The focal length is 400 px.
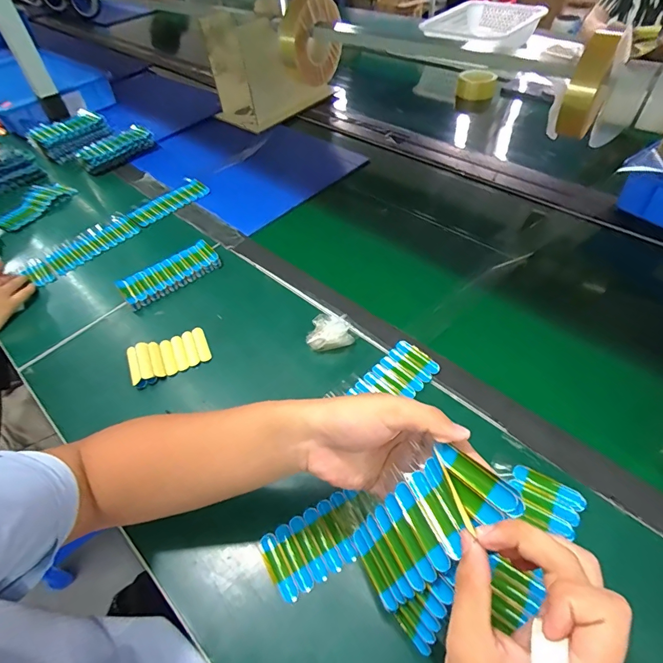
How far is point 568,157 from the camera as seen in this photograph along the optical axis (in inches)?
32.60

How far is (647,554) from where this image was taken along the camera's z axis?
36.9 cm

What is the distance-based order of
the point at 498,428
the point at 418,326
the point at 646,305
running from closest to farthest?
the point at 498,428
the point at 418,326
the point at 646,305

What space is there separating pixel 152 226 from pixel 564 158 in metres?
0.832

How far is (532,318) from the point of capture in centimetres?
60.3

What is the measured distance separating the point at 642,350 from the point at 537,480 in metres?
0.498

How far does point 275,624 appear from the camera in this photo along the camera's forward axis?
0.357 m

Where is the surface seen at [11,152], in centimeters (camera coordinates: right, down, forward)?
(-68.1, -38.0, 85.6)

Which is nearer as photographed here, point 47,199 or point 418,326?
point 418,326

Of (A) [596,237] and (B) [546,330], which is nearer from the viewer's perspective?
(B) [546,330]

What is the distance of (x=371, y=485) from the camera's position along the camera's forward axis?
0.330 m

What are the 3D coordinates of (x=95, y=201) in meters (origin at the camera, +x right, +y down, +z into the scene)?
(-0.483, -0.265, 0.823)

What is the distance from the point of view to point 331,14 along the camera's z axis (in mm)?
886

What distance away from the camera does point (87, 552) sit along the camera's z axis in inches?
41.15

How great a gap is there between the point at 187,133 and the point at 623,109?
0.882 metres

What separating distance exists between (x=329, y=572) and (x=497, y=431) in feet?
0.760

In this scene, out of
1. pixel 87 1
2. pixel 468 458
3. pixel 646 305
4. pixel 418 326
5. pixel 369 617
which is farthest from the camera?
pixel 87 1

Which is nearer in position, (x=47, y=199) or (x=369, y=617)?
(x=369, y=617)

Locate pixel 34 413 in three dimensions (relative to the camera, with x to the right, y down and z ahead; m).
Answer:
(-0.544, 0.150, 0.738)

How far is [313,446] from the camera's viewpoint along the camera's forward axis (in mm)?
311

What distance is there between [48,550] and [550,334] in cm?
62.5

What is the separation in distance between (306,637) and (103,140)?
103.6cm

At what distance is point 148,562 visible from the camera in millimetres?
399
